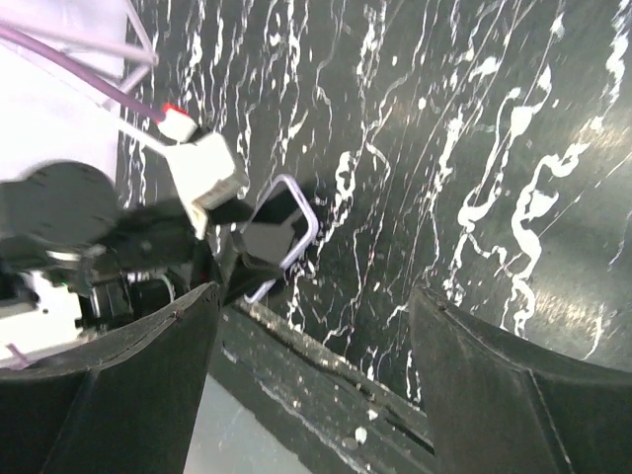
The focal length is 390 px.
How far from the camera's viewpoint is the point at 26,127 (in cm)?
65.3

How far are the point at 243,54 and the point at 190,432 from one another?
454 millimetres

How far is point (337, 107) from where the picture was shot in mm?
379

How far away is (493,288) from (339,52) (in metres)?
0.259

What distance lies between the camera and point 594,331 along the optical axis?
0.253 metres

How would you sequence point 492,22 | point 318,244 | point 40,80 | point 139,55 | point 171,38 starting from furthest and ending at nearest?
1. point 40,80
2. point 171,38
3. point 139,55
4. point 318,244
5. point 492,22

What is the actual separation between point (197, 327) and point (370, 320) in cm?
26.9

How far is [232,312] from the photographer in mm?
525

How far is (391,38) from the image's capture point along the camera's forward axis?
335 mm

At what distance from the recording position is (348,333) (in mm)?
390

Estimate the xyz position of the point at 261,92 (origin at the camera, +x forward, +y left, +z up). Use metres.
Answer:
(0.450, 0.065, 0.173)

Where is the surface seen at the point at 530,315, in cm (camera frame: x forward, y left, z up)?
(27.8, -15.5, -5.4)

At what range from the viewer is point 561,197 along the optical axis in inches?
10.24

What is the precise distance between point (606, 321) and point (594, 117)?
13.2cm

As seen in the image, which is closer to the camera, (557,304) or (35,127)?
(557,304)

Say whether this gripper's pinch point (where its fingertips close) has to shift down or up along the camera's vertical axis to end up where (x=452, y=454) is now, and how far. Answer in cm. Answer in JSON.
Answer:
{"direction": "down", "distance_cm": 3.6}

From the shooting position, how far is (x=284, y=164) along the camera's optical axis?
0.432 m

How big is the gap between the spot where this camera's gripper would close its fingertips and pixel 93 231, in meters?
0.161

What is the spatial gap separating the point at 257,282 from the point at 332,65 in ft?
0.747

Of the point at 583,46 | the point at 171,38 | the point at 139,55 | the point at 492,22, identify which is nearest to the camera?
the point at 583,46

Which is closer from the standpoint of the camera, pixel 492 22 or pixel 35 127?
pixel 492 22

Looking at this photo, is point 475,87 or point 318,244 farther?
point 318,244

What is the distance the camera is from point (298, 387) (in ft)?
1.466

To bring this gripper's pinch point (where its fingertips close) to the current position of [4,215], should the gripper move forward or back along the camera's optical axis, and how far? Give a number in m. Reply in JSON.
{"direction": "forward", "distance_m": 0.064}

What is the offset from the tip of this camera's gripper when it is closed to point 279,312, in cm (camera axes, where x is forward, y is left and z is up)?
(30.5, 4.1, -6.4)

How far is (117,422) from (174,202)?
0.271 m

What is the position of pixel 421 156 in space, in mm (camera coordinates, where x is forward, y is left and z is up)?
(325, -88, 71)
